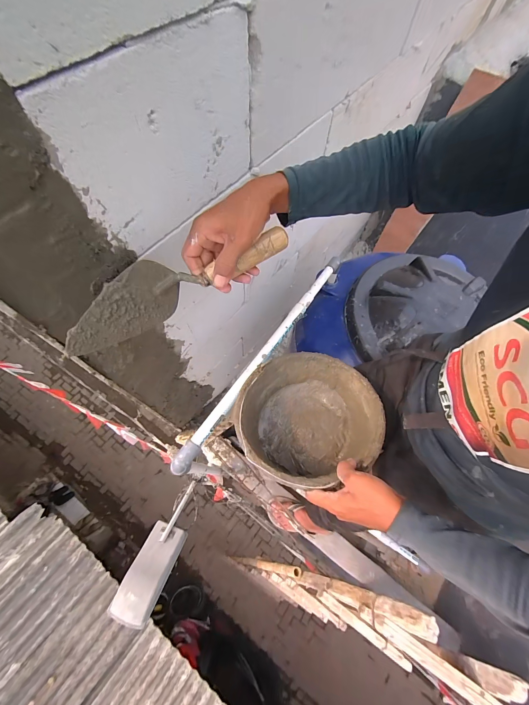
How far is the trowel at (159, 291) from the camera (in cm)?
37.2
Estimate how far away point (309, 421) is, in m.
0.45
